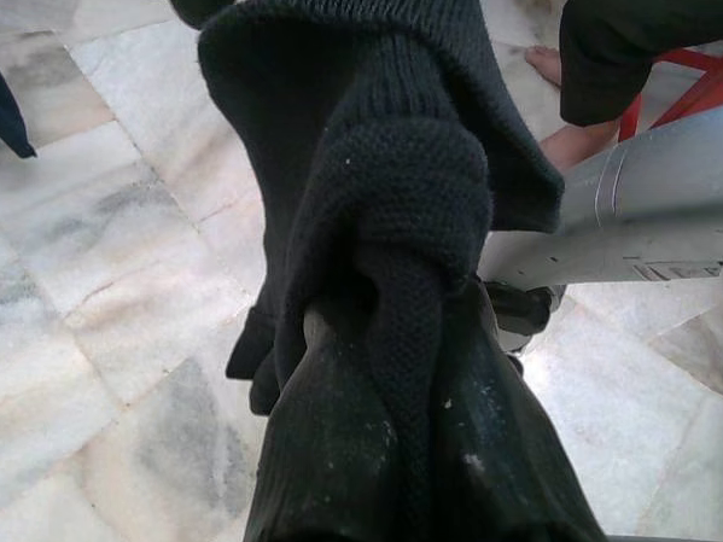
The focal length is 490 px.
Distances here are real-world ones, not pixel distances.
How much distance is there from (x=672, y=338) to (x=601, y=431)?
236 millimetres

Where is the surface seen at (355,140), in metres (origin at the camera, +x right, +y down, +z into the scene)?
(-0.001, -0.017, 0.065)

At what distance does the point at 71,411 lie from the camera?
0.76 m

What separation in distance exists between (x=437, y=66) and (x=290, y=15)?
24 mm

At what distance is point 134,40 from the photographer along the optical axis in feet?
3.40

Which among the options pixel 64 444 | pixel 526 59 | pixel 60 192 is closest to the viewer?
pixel 64 444

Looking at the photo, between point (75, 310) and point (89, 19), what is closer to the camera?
point (75, 310)

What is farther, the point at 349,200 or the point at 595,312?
the point at 595,312

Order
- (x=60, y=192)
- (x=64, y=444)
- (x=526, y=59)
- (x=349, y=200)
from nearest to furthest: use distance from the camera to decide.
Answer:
1. (x=349, y=200)
2. (x=64, y=444)
3. (x=60, y=192)
4. (x=526, y=59)

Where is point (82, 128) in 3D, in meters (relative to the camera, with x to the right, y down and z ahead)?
(-0.555, -0.283, 0.956)

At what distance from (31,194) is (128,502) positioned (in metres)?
0.59

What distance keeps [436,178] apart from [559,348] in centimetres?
87.8

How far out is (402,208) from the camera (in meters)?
0.06

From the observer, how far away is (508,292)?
0.38 m

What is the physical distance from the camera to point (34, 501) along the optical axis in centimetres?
71.6

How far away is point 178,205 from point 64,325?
283 millimetres

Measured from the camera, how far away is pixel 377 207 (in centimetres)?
6.3

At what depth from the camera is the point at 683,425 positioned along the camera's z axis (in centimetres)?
81.5

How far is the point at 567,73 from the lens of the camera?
2.666ft

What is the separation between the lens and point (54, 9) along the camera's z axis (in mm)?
1061

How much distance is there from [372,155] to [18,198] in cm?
106.5

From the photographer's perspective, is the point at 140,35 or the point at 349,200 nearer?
the point at 349,200

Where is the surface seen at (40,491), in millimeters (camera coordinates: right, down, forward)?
(-488, 336, 721)
